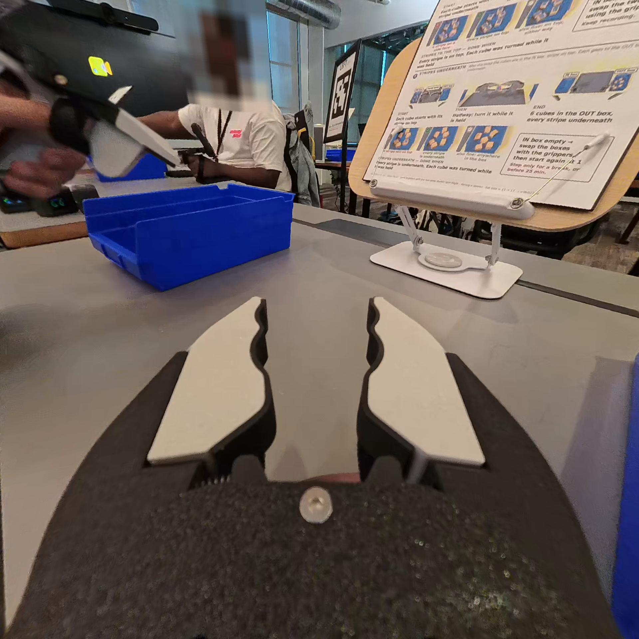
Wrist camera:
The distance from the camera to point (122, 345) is 0.290 m.
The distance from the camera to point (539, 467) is 0.059 m.
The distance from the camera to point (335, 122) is 1.179 m.
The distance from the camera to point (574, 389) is 0.244 m.
